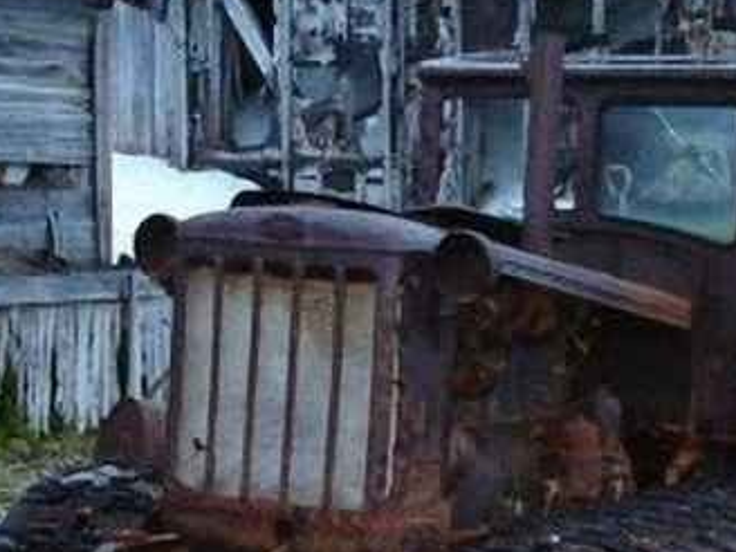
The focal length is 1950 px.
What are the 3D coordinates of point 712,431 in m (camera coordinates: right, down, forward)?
(1.23, 0.56, 6.92)

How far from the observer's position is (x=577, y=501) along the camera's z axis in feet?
21.6

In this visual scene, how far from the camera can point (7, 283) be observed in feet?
45.8

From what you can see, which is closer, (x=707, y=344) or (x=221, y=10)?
(x=707, y=344)

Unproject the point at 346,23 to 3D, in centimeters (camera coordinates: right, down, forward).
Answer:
(-26, -318, 2481)

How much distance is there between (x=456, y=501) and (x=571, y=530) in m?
0.41

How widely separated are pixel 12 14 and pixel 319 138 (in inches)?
426

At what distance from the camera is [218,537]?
20.3ft

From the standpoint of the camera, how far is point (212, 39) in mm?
26307

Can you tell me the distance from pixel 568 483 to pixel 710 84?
59.3 inches

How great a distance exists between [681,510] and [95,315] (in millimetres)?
9047

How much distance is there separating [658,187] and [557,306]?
2.68 feet

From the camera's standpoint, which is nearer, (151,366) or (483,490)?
(483,490)

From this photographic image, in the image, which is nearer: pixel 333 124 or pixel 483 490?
pixel 483 490

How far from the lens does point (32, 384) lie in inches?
560

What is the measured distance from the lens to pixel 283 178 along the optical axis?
25.5 meters

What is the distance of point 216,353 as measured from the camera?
20.3 ft

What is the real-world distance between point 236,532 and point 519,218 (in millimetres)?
1711

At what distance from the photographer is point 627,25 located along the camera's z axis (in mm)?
23805

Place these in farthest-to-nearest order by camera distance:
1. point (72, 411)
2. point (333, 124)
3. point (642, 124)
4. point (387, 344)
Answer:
point (333, 124), point (72, 411), point (642, 124), point (387, 344)

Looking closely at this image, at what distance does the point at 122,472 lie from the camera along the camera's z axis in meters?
7.00

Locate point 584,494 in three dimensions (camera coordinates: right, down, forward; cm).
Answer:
(74, 74, 658)

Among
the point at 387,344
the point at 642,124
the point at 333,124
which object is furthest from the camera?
the point at 333,124
